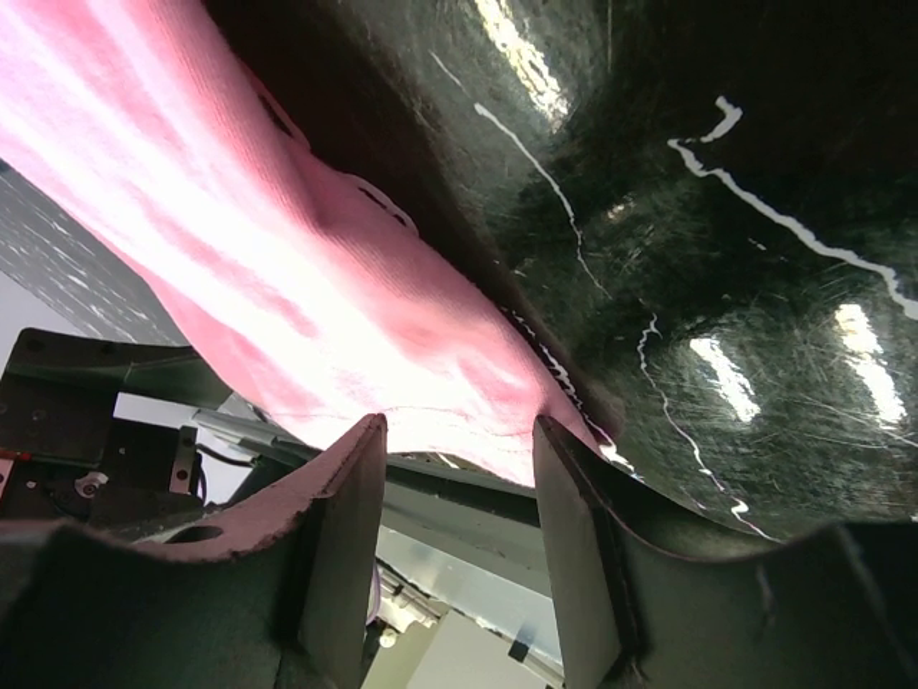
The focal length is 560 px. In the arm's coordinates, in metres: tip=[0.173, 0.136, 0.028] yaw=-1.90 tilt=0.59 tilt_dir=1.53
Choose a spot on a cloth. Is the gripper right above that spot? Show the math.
Cloth: at (240, 273)
Spot straight below the gripper: (476, 396)
Error right in the image ~ -0.082 m
Error up in the image ~ 0.004 m
Image right, in the arm's axes = (cos(yaw), sin(yaw)) = (cos(-1.90), sin(-1.90)) = (-0.323, -0.946)
Image up, in the arm's axes = (-sin(yaw), cos(yaw)) = (0.946, -0.323)
Move = error right * image right + error up * image up = -0.082 * (-0.323, -0.946) + 0.004 * (0.946, -0.323) = (0.030, 0.076) m
New position = tip + move = (0.173, 0.136) + (0.030, 0.076) = (0.203, 0.212) m
Distance to move = sqrt(0.030**2 + 0.076**2) = 0.082 m
Lined up (within 0.02 m)? 0.082 >= 0.02, so no
